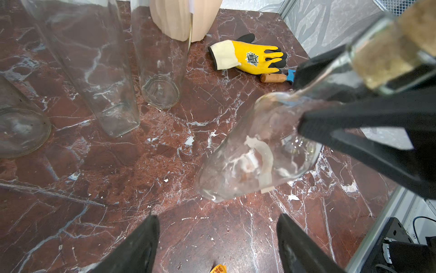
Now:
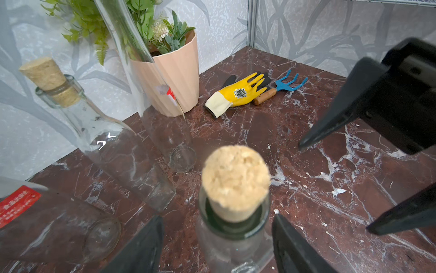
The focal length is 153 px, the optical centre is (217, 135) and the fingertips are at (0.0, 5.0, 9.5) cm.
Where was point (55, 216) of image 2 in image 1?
out of view
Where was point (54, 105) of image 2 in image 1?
out of view
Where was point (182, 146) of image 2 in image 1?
[166, 77]
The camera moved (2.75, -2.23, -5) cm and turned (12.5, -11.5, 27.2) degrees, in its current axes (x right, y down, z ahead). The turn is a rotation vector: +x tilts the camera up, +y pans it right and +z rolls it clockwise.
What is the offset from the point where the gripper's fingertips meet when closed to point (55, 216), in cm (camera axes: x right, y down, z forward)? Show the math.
In image 1: out of view, so can't triangulate
Depth ~ 18.9 cm
Right of the camera ~ -20.1 cm
Down from the camera ~ 9.3 cm
Offset = (right, down, depth) - fingertips = (-20.1, 9.3, 18.9) - (0.0, 5.0, 9.5) = (-20.1, 4.3, 9.4) cm
Between the fingers? no
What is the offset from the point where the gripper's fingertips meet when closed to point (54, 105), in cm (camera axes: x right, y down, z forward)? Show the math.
In image 1: out of view, so can't triangulate
Depth ~ 13.8 cm
Right of the camera ~ -14.8 cm
Down from the camera ~ -2.5 cm
Offset = (right, down, depth) - fingertips = (-14.8, -2.5, 13.8) - (0.0, 5.0, 9.5) = (-14.8, -7.5, 4.3) cm
Between the fingers? no
